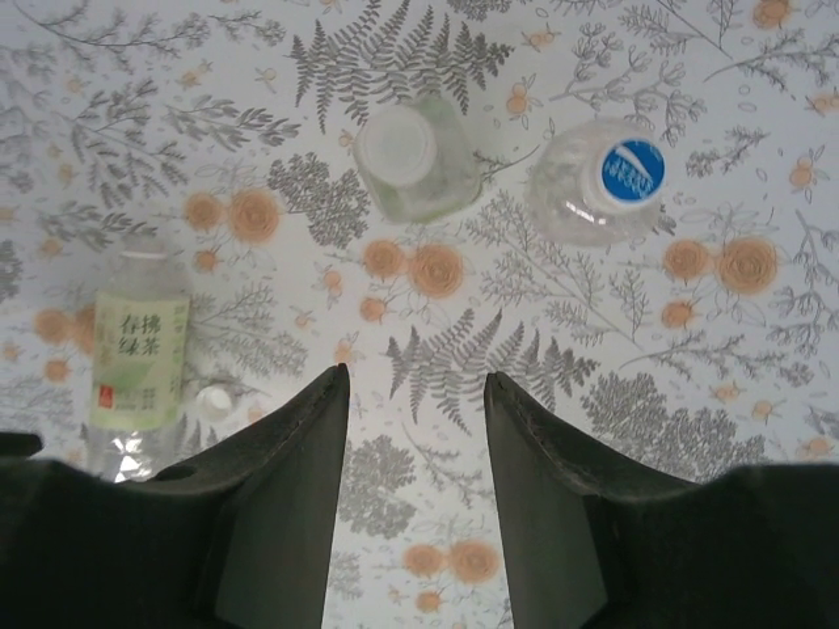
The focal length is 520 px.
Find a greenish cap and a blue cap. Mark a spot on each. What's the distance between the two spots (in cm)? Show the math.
Greenish cap: pixel (393, 147), depth ≈ 22.0 cm
Blue cap: pixel (633, 171), depth ≈ 20.4 cm
Difference in the image plane ≈ 9.7 cm
Depth difference = 22.0 - 20.4 = 1.6 cm
Straight-line distance = sqrt(difference in the image plane^2 + depth difference^2) = sqrt(9.7^2 + 1.6^2) = 9.8 cm
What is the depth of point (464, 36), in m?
0.35
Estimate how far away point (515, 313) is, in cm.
38.1
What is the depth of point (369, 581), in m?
0.43
